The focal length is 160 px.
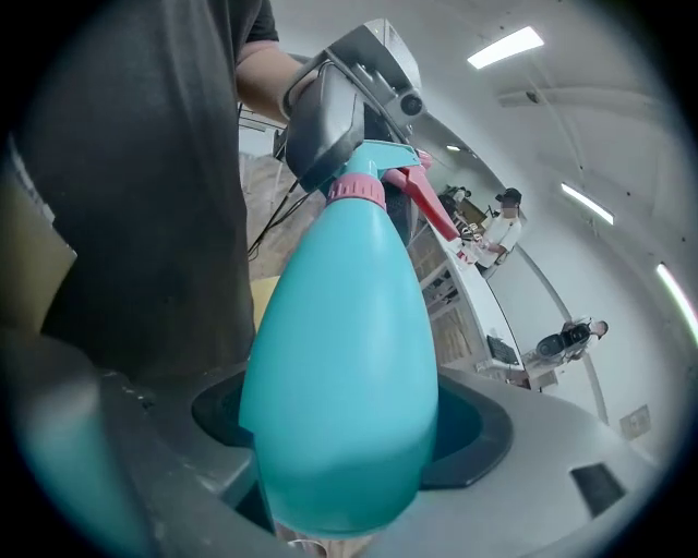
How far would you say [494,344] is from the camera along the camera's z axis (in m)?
0.695

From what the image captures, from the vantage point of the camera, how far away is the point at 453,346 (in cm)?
190.8

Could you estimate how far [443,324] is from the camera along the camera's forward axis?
210.1 centimetres

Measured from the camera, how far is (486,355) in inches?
27.08

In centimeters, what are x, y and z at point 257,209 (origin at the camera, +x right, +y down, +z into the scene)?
(-115.5, -89.8, 192.0)

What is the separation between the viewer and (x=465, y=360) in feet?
2.727

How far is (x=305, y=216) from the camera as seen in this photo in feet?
7.390

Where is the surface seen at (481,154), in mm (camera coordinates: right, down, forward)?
(3106, -2862, 2617)

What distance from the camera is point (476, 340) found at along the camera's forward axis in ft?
2.646

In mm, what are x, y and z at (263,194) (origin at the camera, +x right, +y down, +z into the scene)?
(-1250, -1266, 2184)

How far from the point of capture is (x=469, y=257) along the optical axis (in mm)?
1126

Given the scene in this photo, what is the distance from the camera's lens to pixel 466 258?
3.799ft
